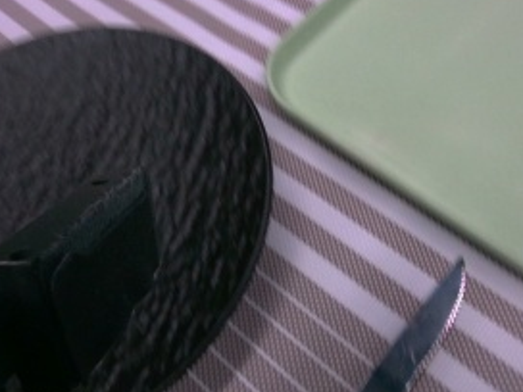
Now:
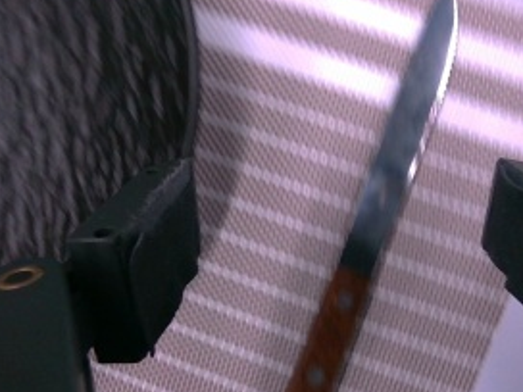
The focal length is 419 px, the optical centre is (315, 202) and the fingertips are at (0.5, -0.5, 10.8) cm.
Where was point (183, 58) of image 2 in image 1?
[248, 253]
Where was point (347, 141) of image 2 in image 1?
[351, 358]
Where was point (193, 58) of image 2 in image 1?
[255, 255]
